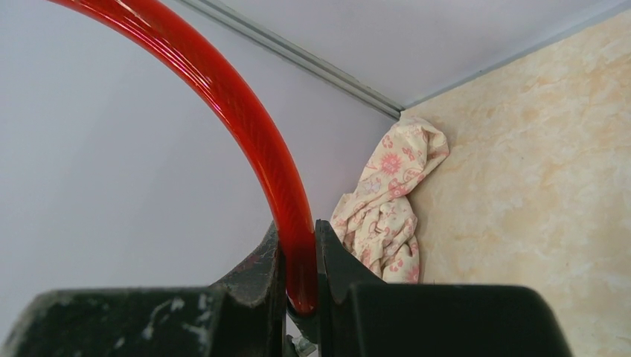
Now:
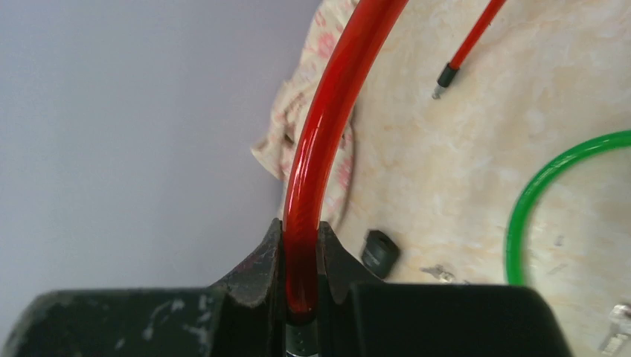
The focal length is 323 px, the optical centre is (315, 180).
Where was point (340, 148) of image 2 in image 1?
[407, 255]
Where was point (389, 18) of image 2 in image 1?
moved
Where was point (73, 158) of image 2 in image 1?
[143, 240]
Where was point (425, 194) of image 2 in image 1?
hidden
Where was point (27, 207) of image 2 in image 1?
[85, 284]
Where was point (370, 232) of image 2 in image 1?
hidden
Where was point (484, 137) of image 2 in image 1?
[578, 244]
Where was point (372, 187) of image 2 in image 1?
hidden
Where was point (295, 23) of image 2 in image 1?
[355, 146]
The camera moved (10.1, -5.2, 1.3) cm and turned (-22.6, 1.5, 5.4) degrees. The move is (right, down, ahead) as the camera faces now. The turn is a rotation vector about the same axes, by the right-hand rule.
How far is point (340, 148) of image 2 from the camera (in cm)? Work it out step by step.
Same point in image 1: (407, 255)
Lens distortion: small
Without the rotation = (407, 255) rotated by (22.6, -1.5, -5.4) degrees = (398, 117)
Disparity in x = 398 − 340 = 58 px
Pixels from centre = 398 − 315 = 83 px
Depth = (focal length × move right − pixels from centre × move ahead) ÷ disparity = (323 × 10.1 − 83 × 1.3) ÷ 58 = (3262.3 − 107.9) ÷ 58 = 3154.4 ÷ 58 = 54.4 cm
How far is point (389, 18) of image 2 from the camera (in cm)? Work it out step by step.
Same point in image 1: it moved, so can't triangulate
Estimated depth ≈ 8.8 cm
